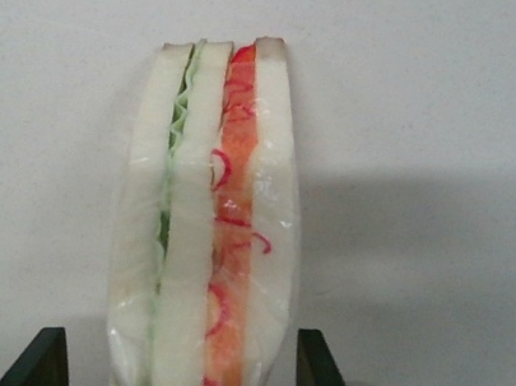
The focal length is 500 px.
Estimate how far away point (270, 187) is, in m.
0.136
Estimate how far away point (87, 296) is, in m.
0.208
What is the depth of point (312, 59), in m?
0.188
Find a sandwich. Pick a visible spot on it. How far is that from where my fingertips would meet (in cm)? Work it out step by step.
Where the fingertips would meet: pixel (184, 344), depth: about 16.3 cm
Sandwich: pixel (204, 257), depth: about 12.9 cm
Ahead = object depth - fingertip depth = 12.9 - 16.3 = -3.4 cm
Right of the fingertips: about 0.8 cm
Down from the fingertips: about -3.4 cm
Straight-line distance = sqrt(ahead^2 + right^2 + down^2) = sqrt((-3.4)^2 + 0.8^2 + (-3.4)^2) = 4.9 cm
